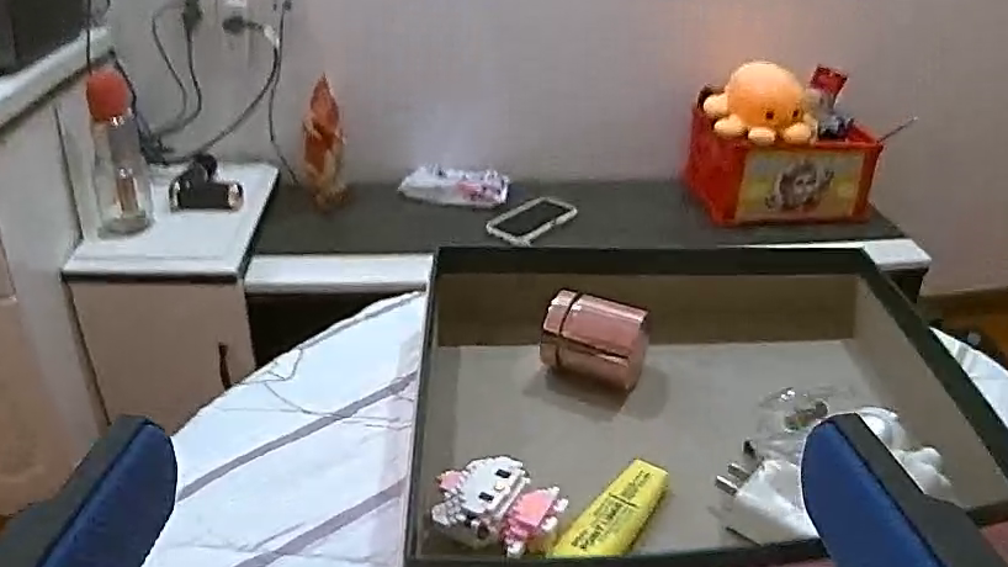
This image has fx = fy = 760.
Prompt: Tell me how wide the rose-gold cylinder is. (Unit: inches) Roughly is fine.
Response: The rose-gold cylinder: about 2 inches.

Prompt: In this picture, how far from the camera is the rose-gold cylinder? (Unit: inches) Roughly is fine.
Response: Its depth is about 16 inches.

